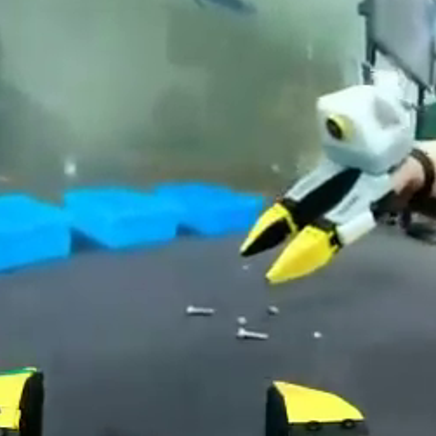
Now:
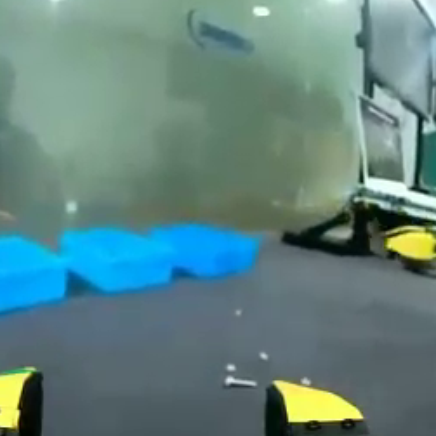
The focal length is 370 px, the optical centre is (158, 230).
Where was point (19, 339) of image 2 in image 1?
[24, 300]
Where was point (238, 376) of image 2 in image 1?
[250, 328]
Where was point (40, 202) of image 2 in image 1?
[41, 163]
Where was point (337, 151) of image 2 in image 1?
hidden
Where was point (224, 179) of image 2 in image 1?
[226, 142]
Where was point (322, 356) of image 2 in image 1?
[332, 314]
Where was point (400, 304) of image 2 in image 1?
[404, 267]
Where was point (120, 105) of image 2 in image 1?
[121, 66]
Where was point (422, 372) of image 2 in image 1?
[429, 332]
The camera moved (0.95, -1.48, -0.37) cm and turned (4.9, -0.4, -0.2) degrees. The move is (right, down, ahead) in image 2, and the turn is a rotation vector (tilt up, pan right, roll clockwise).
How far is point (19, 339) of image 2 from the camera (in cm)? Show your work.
In image 1: (24, 300)
Lens distortion: too large to triangulate
Depth by eye: about 35.7 cm
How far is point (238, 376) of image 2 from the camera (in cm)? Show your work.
In image 1: (250, 328)
Lens distortion: too large to triangulate
Depth by eye: about 30.5 cm
